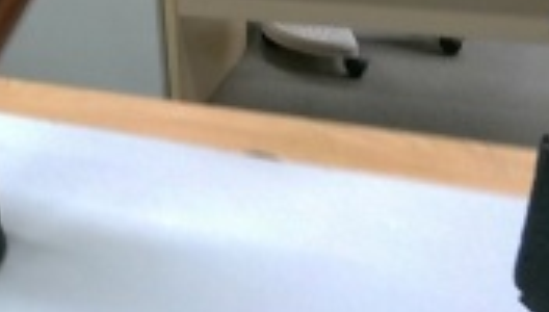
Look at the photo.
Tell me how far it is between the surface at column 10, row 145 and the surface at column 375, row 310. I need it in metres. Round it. about 0.27 metres
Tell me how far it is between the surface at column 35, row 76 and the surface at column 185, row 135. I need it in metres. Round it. about 1.35 metres
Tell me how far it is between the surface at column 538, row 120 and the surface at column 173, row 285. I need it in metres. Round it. about 1.67 metres
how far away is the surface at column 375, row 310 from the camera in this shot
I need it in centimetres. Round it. about 33 centimetres
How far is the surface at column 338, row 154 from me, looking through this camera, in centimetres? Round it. about 49 centimetres
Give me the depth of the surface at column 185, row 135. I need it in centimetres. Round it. about 50 centimetres
